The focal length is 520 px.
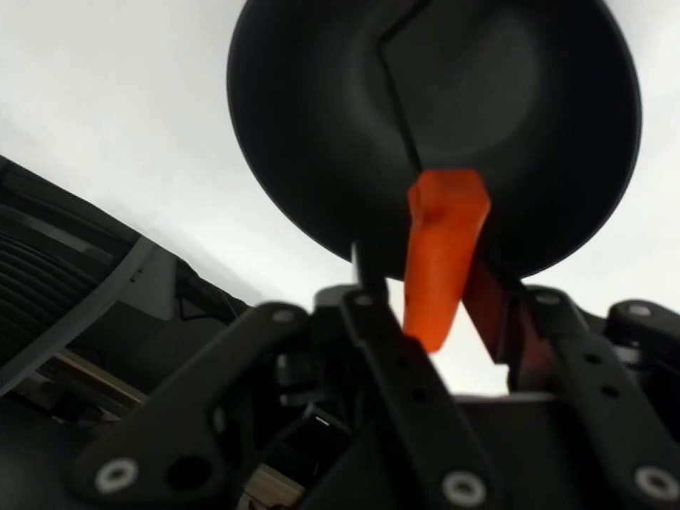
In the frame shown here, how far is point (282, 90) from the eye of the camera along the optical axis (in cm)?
25.0

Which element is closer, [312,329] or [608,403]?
[608,403]

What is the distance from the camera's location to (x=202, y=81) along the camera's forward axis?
319mm

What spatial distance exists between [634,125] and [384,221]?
133mm

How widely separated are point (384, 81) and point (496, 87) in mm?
56

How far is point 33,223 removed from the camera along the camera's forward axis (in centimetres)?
83.3

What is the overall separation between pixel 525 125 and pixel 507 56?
0.114 ft

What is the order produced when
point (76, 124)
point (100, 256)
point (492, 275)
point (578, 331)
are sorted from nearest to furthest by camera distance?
point (578, 331) < point (492, 275) < point (76, 124) < point (100, 256)

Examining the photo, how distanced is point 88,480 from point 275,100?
0.204 m

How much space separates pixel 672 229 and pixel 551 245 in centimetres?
10.0

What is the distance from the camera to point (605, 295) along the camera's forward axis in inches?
13.04

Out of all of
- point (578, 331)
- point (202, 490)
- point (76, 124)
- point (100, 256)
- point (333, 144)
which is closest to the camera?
point (202, 490)

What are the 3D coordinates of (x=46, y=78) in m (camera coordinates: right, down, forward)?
(-0.195, -0.118, 0.348)

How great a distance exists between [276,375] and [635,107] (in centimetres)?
16.3

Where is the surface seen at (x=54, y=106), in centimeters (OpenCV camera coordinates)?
(-19.9, -10.3, 36.4)

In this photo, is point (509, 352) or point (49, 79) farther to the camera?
point (49, 79)

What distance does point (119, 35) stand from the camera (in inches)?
12.38

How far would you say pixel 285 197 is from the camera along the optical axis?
0.882 ft

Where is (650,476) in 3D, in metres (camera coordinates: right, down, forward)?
(0.043, 0.031, 0.071)

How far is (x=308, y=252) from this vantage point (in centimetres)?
40.2

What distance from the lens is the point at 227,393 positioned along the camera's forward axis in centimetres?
9.5

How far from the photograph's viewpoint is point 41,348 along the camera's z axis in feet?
2.372

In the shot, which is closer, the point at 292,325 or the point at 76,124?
the point at 292,325
